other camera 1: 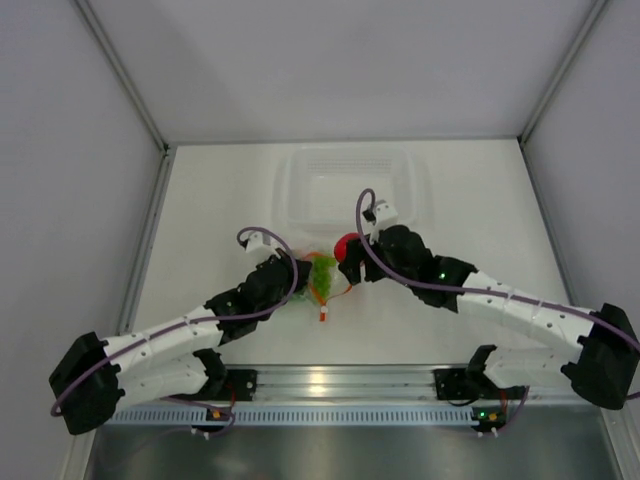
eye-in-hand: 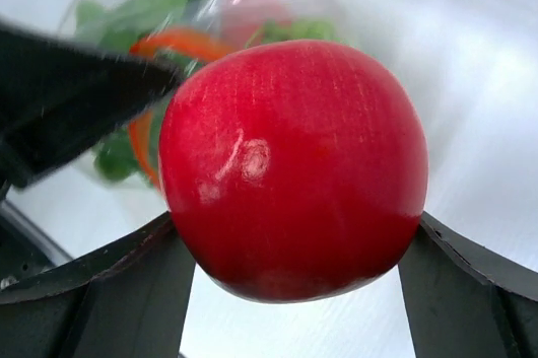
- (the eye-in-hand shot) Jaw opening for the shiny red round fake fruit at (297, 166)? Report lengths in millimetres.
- 73 millimeters
